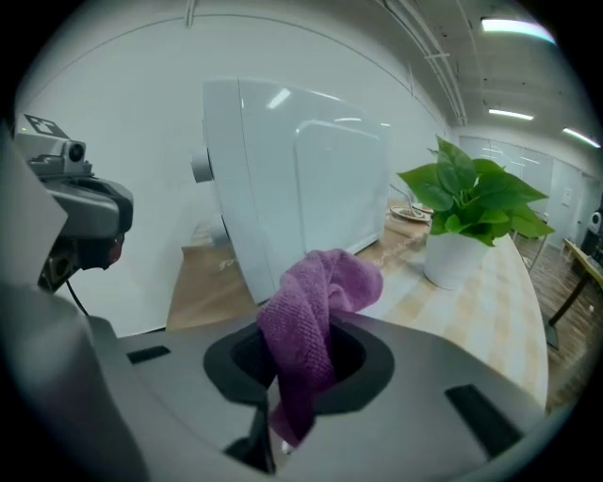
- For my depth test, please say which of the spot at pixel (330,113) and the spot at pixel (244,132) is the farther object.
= spot at pixel (330,113)
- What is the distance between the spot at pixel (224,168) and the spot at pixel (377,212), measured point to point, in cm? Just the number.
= 25.8
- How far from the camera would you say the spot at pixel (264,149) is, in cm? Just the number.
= 11.0
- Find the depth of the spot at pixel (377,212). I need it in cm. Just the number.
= 25.1
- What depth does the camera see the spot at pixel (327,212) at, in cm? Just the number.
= 17.6
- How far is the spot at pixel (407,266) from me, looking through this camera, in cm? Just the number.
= 22.2
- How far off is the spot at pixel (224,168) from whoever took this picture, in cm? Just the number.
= 10.0
